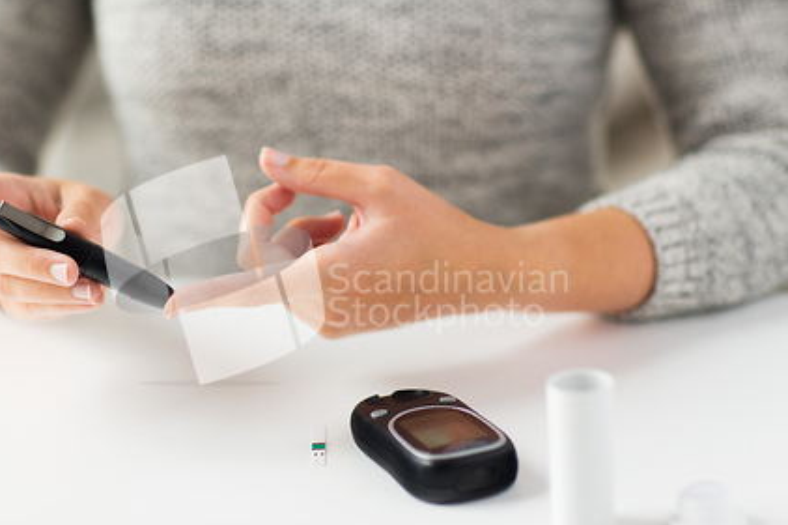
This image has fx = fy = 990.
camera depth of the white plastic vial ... 14.3 inches
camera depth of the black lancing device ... 18.6 inches
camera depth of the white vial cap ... 14.7 inches
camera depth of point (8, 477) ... 17.1 inches
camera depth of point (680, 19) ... 27.3 inches
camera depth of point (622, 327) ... 22.2 inches
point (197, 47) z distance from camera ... 26.8 inches
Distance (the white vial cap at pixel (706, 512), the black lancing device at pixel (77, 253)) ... 11.8 inches
